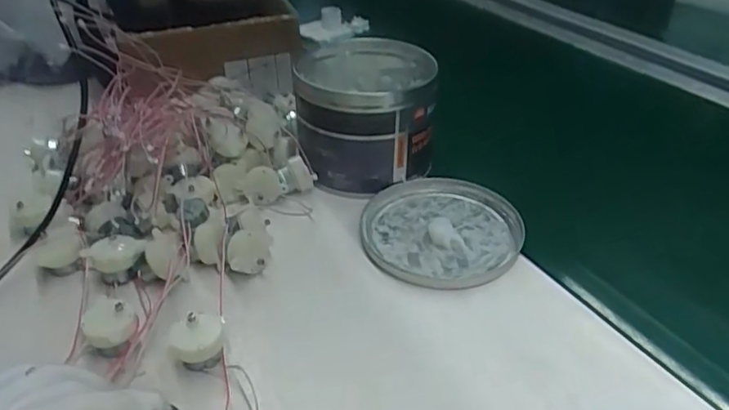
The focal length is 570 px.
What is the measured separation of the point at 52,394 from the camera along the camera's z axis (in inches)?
11.26

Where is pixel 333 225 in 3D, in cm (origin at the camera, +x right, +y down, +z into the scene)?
(-2.6, 1.7, 47.2)

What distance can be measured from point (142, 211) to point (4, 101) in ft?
1.169

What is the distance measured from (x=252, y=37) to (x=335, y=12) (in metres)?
0.147

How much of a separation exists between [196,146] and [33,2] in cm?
30.7

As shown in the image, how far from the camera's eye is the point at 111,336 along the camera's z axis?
350 mm

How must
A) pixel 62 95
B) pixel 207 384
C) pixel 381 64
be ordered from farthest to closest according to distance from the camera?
pixel 62 95, pixel 381 64, pixel 207 384

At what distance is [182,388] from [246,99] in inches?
11.04

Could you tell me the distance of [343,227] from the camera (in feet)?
1.528

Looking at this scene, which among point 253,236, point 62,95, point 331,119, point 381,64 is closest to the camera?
point 253,236

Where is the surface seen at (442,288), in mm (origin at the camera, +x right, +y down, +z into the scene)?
(56, 61, 413)

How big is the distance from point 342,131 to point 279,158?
72 millimetres

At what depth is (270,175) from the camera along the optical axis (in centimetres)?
49.4

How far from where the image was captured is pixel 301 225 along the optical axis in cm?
46.9

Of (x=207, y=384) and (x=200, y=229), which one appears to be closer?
(x=207, y=384)

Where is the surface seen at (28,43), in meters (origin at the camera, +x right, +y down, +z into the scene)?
(-0.375, -0.180, 0.638)

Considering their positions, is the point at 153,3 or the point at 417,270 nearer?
the point at 417,270

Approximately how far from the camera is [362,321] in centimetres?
39.6

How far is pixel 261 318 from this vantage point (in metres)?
0.403

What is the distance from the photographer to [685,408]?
0.339 meters

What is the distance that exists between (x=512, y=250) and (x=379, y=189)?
5.11 inches

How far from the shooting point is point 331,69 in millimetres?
544

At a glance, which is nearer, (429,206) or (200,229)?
(200,229)
